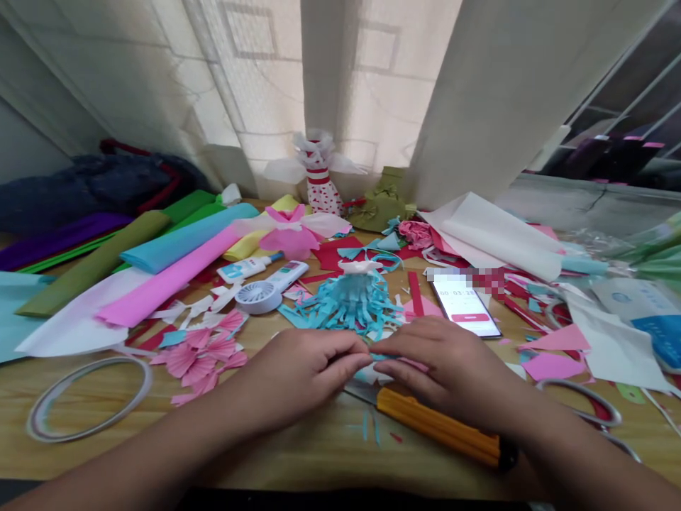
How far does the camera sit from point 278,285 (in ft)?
1.124

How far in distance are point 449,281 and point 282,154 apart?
1.556 feet

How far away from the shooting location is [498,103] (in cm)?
33.0

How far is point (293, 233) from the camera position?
1.233 feet

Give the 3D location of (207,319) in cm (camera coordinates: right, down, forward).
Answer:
(-18.1, 11.7, 32.9)

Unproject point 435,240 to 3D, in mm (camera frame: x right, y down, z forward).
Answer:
(199, -42, 447)

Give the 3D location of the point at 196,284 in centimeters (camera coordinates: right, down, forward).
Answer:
(-22.6, 6.1, 38.1)

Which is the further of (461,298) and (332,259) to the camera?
(332,259)

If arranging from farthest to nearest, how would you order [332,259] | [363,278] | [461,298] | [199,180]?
[199,180], [332,259], [461,298], [363,278]

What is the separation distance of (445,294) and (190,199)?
1.937ft

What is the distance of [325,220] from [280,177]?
0.197 metres

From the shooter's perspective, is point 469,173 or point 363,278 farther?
point 469,173

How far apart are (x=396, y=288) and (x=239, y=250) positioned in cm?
29.0

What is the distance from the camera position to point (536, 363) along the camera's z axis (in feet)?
0.927

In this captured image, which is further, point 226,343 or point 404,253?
point 404,253

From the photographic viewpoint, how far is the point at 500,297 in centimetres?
37.0

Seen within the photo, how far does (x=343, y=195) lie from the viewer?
57.0cm

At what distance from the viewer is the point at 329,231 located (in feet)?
1.353

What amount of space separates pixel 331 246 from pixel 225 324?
9.78 inches

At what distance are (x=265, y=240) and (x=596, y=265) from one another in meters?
0.638

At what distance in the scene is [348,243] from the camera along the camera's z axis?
47.6cm

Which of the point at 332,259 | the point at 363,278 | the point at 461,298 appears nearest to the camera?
the point at 363,278

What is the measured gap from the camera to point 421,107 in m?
0.384
